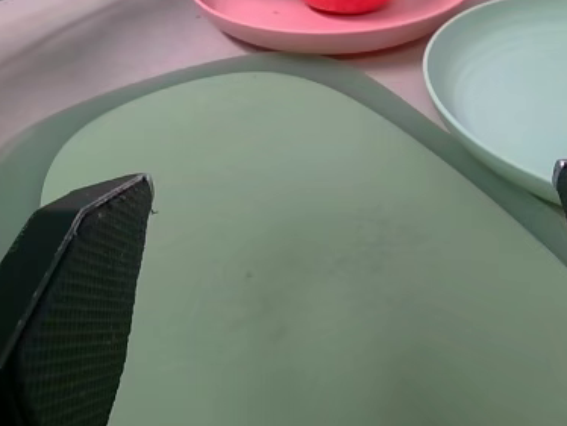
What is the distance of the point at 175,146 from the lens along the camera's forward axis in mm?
298

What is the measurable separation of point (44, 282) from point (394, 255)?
0.613ft

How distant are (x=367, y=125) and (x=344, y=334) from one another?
0.12 metres

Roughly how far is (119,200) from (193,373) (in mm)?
130

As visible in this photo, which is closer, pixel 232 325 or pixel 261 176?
pixel 232 325

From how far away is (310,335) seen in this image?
0.704 feet

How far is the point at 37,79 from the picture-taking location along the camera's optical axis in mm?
364

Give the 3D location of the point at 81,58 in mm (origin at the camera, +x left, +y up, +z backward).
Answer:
(130, 100, -380)

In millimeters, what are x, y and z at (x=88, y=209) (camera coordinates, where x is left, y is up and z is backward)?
(25, 1, -79)

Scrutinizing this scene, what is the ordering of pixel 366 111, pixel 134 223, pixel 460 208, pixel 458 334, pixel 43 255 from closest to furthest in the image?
pixel 43 255 → pixel 134 223 → pixel 458 334 → pixel 460 208 → pixel 366 111

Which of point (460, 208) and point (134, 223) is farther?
point (460, 208)

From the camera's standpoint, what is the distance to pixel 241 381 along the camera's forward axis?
0.20 metres

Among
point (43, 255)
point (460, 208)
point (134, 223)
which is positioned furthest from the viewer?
point (460, 208)

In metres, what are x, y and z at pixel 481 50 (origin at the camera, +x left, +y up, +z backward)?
(-0.114, 0.094, -0.337)

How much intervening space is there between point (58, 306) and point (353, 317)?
16.2 centimetres

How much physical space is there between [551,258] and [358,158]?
0.10 metres

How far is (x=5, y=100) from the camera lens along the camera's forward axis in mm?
349

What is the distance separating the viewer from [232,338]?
0.21 meters

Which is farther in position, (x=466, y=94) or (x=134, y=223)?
(x=466, y=94)

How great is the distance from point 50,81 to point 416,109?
219 millimetres

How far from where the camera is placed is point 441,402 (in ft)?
0.63

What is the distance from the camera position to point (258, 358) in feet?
0.68

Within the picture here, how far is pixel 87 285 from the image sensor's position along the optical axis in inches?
2.95
